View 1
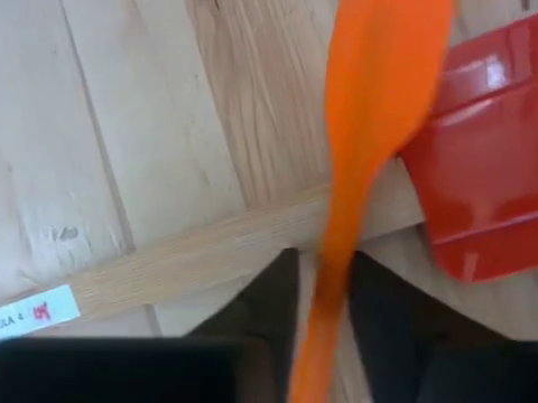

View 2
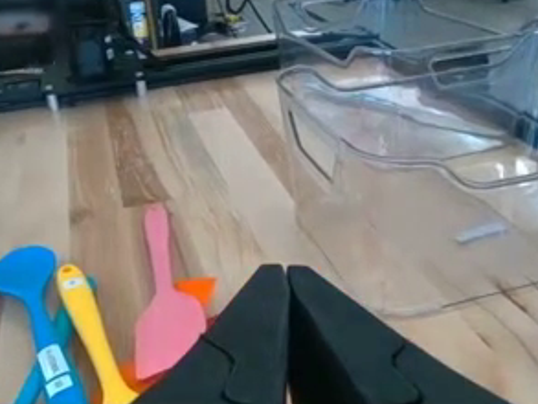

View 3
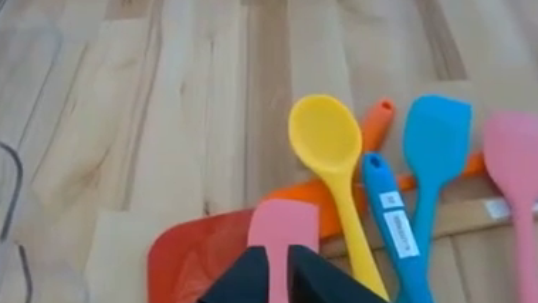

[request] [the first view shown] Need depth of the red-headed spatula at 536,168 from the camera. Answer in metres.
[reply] 0.083 metres
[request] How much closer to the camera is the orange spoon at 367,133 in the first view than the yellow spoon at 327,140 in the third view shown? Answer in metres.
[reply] 0.203 metres
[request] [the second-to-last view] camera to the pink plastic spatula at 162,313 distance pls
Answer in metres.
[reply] 0.325 metres
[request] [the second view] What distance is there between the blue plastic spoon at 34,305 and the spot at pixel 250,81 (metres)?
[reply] 0.462 metres
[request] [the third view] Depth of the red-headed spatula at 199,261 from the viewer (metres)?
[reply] 0.263 metres
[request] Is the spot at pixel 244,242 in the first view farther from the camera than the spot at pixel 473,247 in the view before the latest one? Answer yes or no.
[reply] no
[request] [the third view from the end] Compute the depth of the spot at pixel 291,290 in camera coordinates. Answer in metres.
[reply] 0.078 metres
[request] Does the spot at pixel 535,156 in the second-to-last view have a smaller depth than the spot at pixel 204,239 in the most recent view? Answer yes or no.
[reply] no
